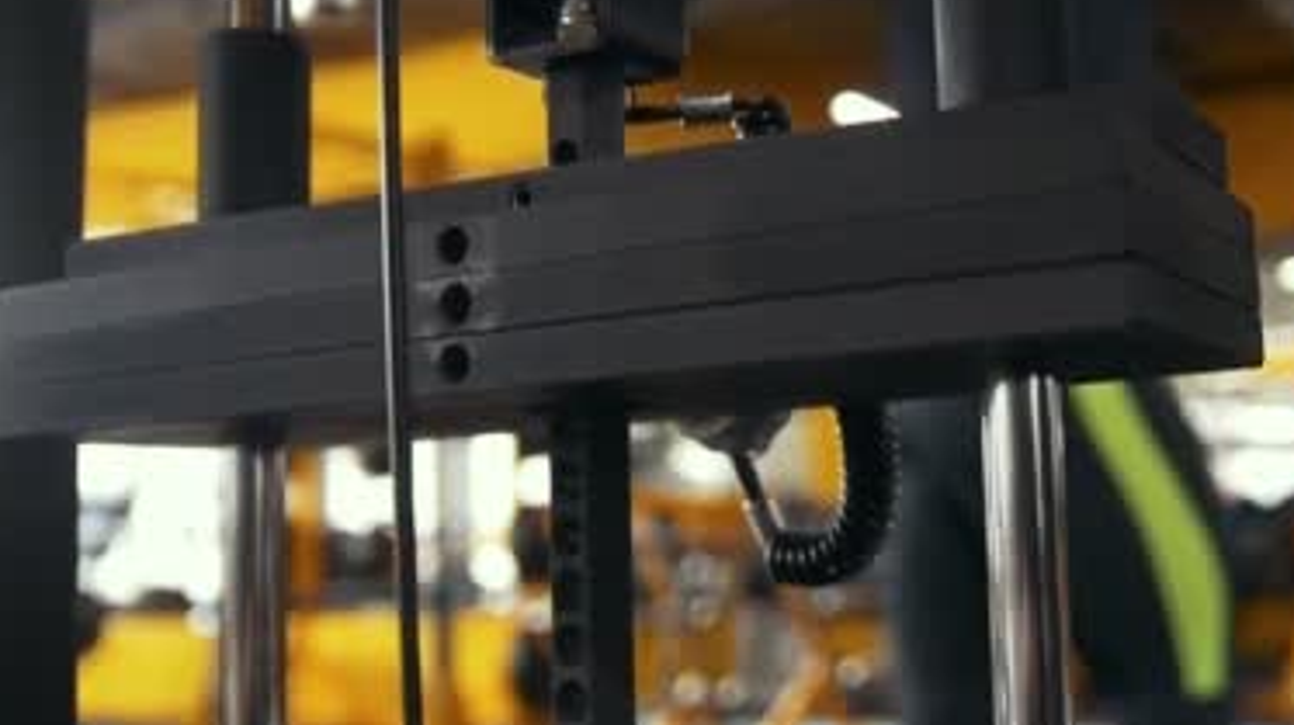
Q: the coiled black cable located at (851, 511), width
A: 6.0 centimetres.
